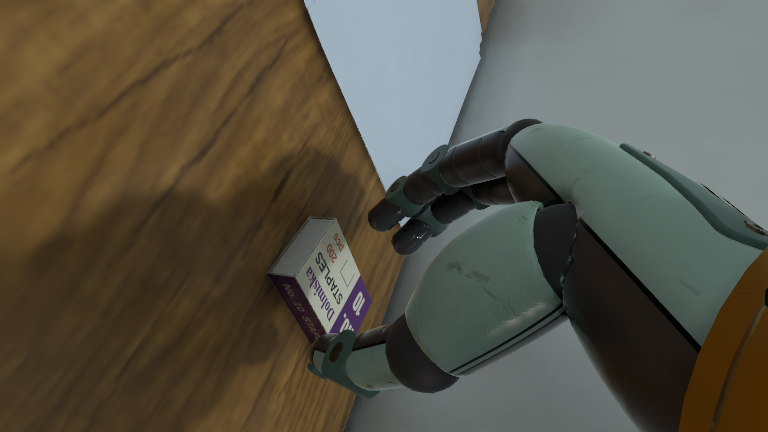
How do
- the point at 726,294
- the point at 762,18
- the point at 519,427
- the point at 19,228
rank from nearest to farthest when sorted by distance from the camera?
1. the point at 726,294
2. the point at 19,228
3. the point at 519,427
4. the point at 762,18

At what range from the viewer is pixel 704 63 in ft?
0.944

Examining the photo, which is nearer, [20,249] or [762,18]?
[20,249]

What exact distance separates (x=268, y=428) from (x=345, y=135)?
0.401ft

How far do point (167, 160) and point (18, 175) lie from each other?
0.108ft

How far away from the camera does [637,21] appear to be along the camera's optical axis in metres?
0.342

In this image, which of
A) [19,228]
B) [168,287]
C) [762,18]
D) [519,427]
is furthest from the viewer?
[762,18]

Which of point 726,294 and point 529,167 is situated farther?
point 529,167

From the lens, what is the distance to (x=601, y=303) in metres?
0.061

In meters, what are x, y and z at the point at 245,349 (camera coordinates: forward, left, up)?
(0.141, 0.047, -0.045)

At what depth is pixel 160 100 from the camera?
0.360ft

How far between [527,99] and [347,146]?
0.191 m

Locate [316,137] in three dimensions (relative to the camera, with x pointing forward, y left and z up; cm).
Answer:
(17.1, 2.7, 3.2)

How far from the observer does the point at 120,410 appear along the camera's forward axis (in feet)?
0.342

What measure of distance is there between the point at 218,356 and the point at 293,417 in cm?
5.3

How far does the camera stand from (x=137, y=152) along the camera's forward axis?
0.105m

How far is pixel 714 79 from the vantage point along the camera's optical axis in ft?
0.904

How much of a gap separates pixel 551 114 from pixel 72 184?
0.292 metres

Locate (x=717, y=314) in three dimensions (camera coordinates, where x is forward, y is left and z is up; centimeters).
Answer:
(4.5, -3.6, -1.1)

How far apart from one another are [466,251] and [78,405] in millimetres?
94

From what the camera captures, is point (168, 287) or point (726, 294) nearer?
point (726, 294)

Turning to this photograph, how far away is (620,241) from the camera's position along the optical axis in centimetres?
6.3

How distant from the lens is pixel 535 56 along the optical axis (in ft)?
1.169
